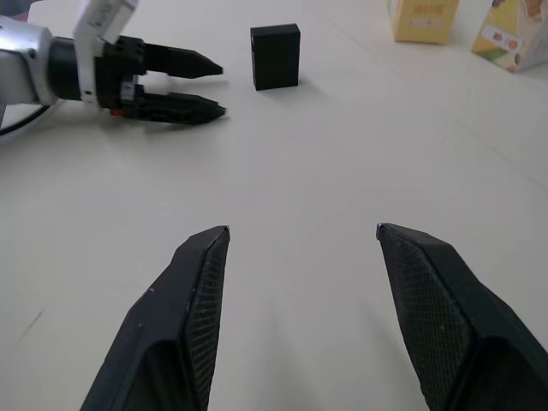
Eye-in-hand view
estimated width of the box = 2 inches.
